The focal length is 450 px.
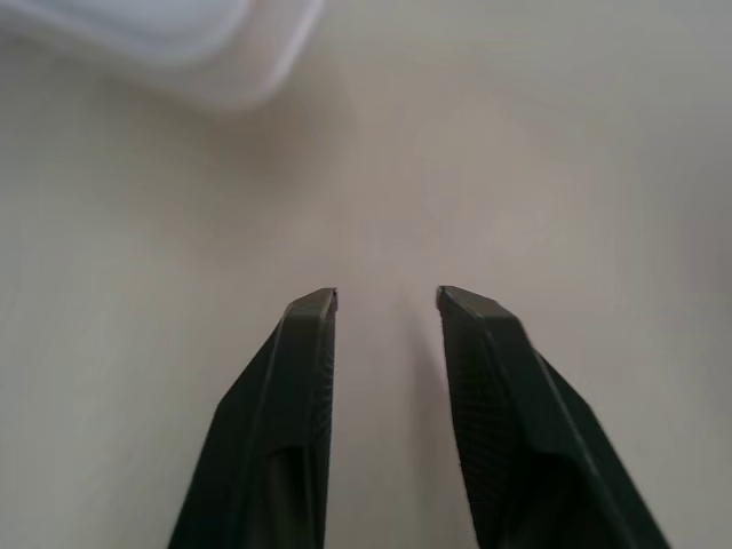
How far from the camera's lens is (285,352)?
2.68 inches

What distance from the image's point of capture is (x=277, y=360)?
0.219 ft

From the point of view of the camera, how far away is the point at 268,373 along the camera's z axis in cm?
6.5

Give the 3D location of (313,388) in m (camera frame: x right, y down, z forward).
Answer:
(-0.006, 0.016, 0.063)

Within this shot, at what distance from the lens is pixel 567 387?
0.06m

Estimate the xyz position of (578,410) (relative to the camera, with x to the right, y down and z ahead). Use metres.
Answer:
(0.029, 0.018, 0.060)

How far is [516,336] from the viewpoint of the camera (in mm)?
70

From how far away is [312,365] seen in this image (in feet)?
0.22

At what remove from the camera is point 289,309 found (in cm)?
8.0

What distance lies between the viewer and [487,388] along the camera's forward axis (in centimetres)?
6.6

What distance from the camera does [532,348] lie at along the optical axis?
0.07 m

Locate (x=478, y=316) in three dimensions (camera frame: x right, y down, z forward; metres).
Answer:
(0.020, 0.007, 0.074)
